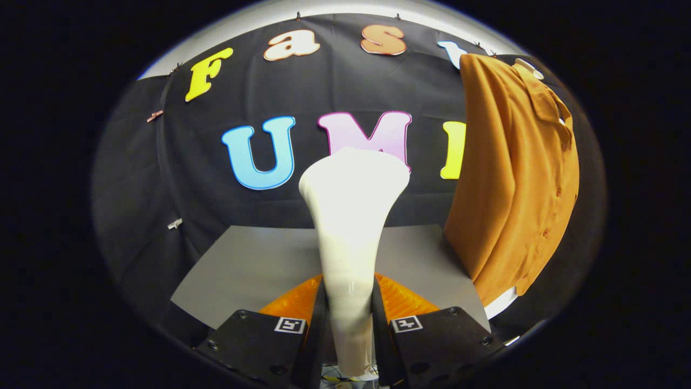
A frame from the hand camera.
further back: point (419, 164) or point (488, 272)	Point (419, 164)
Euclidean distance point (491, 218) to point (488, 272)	0.118 meters
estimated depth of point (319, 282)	0.125 meters
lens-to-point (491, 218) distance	0.178 meters
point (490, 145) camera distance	0.150 meters
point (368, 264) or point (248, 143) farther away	Point (248, 143)
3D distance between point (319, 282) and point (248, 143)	0.701 meters
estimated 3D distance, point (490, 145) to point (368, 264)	0.205 meters
